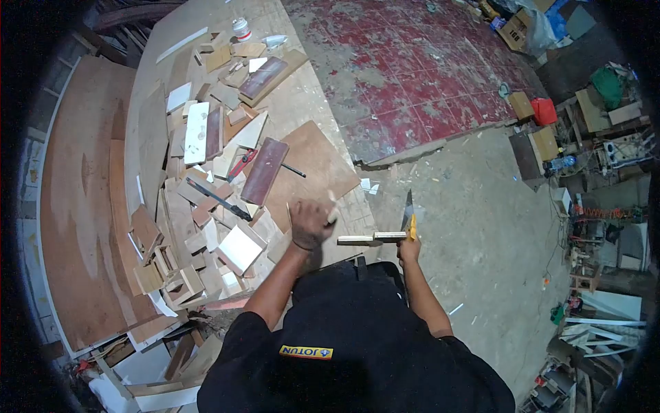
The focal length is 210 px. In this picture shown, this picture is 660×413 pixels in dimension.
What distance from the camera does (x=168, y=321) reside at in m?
1.05

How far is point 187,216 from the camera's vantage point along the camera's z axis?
0.67m

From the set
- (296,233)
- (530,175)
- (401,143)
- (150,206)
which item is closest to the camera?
(296,233)

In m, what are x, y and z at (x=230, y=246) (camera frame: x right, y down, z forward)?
(-0.388, 0.116, 0.662)

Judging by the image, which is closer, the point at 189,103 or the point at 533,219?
the point at 189,103

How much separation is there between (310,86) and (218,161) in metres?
0.46

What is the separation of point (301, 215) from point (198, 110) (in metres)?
0.72

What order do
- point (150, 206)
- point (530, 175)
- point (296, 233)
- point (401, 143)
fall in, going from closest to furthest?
point (296, 233), point (150, 206), point (401, 143), point (530, 175)

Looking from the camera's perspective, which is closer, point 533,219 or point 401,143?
point 401,143

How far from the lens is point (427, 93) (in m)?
1.34

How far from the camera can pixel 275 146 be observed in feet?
2.25

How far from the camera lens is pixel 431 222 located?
4.792 ft

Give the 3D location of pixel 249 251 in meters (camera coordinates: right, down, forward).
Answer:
(-0.320, 0.132, 0.680)

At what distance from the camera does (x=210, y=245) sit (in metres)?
0.68

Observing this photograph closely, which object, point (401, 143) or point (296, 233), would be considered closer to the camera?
point (296, 233)

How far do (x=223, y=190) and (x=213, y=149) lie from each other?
0.17 m

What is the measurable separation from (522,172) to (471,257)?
1.07 metres

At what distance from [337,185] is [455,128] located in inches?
47.94

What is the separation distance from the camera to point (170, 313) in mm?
660

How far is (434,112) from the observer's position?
4.394 feet

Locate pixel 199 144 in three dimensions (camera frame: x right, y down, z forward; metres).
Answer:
(-0.561, -0.274, 0.668)

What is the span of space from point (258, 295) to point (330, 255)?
32.7 centimetres

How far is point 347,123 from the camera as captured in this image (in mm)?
1337
